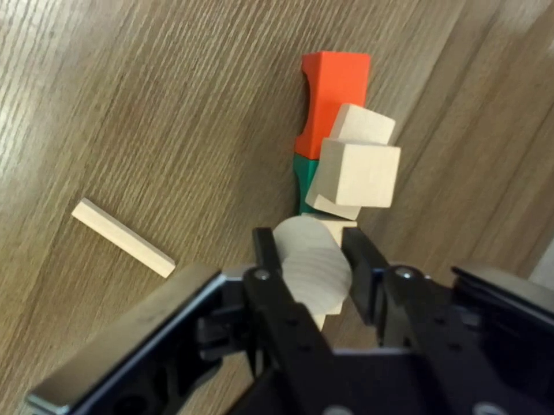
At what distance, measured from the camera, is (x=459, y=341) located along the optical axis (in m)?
0.091

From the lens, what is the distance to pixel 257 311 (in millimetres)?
105

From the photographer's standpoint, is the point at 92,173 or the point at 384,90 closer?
the point at 92,173

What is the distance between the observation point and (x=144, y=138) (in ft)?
0.836

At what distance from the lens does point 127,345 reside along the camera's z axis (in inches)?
3.57

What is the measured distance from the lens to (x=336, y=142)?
0.219 metres

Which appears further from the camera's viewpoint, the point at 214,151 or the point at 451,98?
the point at 451,98

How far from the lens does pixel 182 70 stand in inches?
9.88

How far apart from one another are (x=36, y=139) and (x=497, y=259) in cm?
35.1

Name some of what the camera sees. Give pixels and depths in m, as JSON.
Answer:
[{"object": "orange block", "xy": [340, 87], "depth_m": 0.249}]

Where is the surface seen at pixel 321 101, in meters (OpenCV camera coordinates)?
(0.025, -0.061, 0.247)

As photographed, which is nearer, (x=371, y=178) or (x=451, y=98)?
(x=371, y=178)

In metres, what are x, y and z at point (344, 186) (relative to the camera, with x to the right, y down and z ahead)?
(0.033, -0.010, 0.211)

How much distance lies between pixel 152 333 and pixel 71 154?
0.612 feet

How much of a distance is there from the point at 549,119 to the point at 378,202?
0.202 meters

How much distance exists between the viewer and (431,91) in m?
0.302

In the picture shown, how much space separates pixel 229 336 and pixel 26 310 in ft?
0.678

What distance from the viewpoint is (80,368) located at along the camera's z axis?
0.083 m
